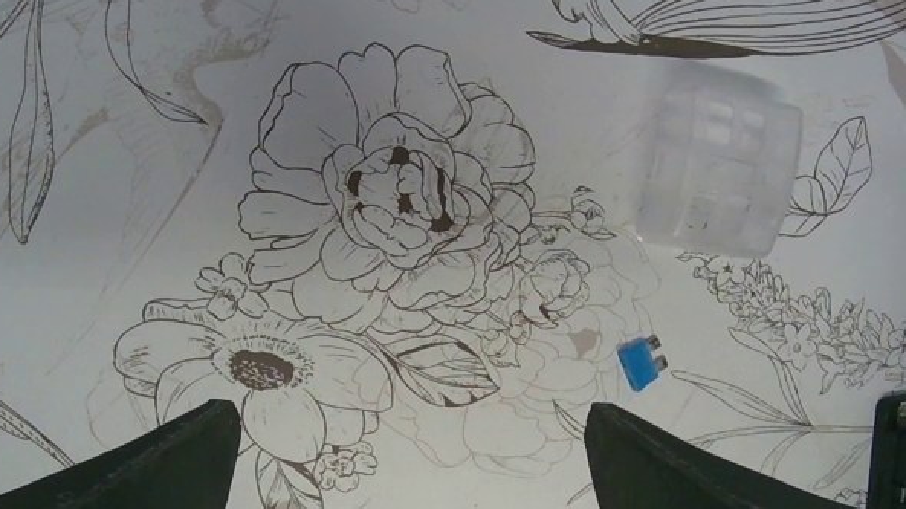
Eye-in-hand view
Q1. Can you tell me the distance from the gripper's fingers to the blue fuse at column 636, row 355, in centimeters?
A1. Looks like 14.2 centimeters.

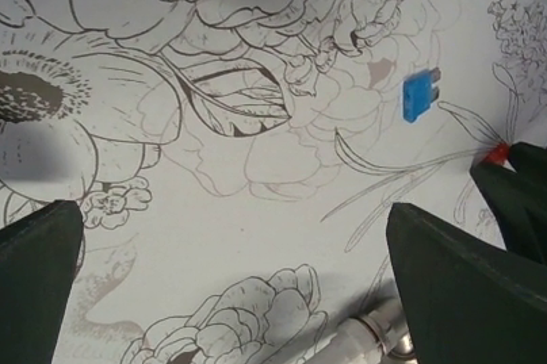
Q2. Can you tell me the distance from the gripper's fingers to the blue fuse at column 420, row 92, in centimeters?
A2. Looks like 11.3 centimeters.

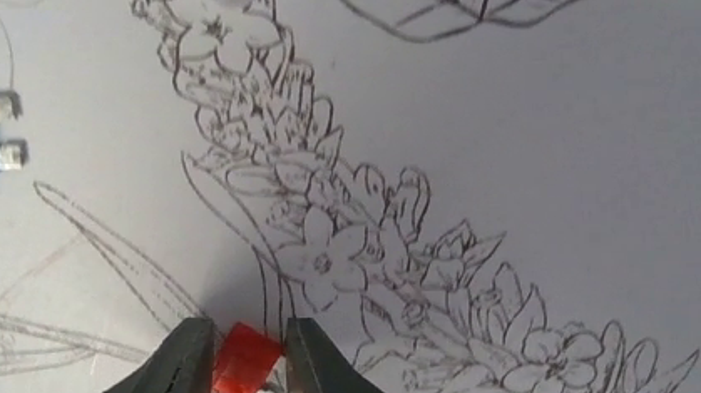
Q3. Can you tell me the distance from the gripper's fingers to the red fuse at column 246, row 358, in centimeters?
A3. Looks like 0.7 centimeters.

